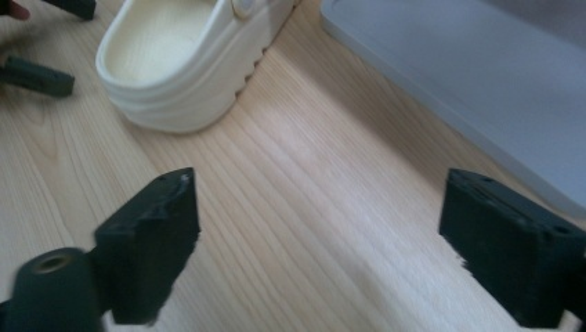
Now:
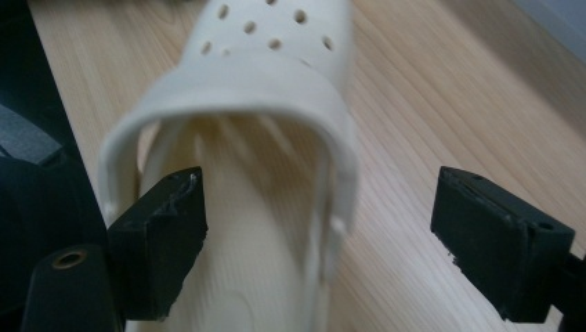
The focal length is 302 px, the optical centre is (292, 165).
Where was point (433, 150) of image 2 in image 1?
[293, 231]
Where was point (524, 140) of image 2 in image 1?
[387, 207]
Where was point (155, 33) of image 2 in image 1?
[23, 138]
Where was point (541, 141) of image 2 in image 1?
[403, 206]
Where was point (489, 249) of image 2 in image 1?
on the gripper
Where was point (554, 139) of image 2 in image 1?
[417, 201]
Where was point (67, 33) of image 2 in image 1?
out of view
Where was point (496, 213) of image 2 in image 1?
on the gripper
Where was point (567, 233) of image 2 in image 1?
on the gripper
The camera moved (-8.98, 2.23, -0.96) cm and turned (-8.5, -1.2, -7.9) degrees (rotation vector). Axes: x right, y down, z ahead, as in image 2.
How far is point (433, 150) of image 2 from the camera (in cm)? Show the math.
Match in image 1: (293, 231)
Lens distortion: small
Without the rotation = (293, 231) rotated by (8.5, 1.2, 7.9) degrees = (293, 185)
Disparity in x = 293 - 433 = -140 px
Pixels from centre = 293 - 292 = 1 px
Depth = (focal length · move right - pixels from centre · move ahead) / disparity = (302 · (-8.98) - 1 · (-0.96)) / (-140) = (-2711.96 - (-0.96)) / (-140) = -2711 / (-140) = 19.4 cm
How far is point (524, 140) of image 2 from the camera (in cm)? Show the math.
Match in image 1: (387, 207)
Lens distortion: small
Without the rotation = (387, 207) rotated by (8.5, 1.2, 7.9) degrees = (389, 175)
Disparity in x = 389 - 524 = -135 px
Pixels from centre = 389 - 292 = 97 px
Depth = (focal length · move right - pixels from centre · move ahead) / disparity = (302 · (-8.98) - 97 · (-0.96)) / (-135) = (-2711.96 - (-93.12)) / (-135) = -2618.84 / (-135) = 19.4 cm
